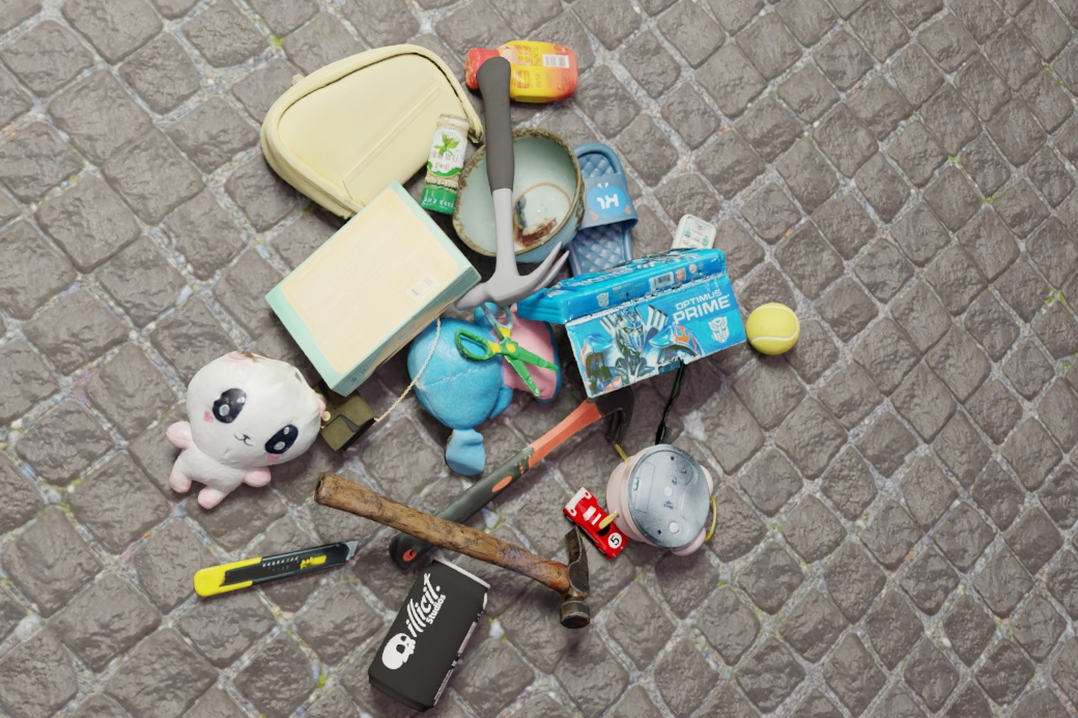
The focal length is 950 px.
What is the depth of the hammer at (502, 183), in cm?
105.0
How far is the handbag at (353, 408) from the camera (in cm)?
101.8
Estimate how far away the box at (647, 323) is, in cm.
108.1
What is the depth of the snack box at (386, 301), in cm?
101.1
